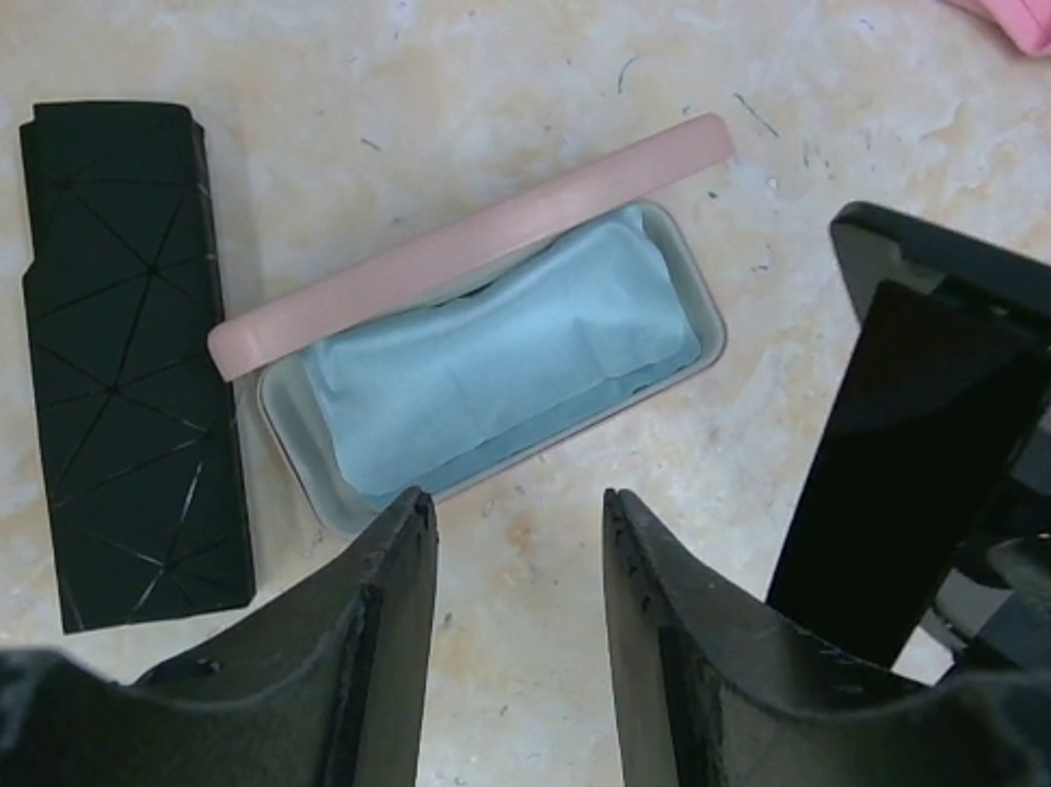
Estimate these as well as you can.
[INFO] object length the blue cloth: 133 mm
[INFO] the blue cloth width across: 58 mm
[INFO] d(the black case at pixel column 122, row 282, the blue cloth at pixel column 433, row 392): 106 mm
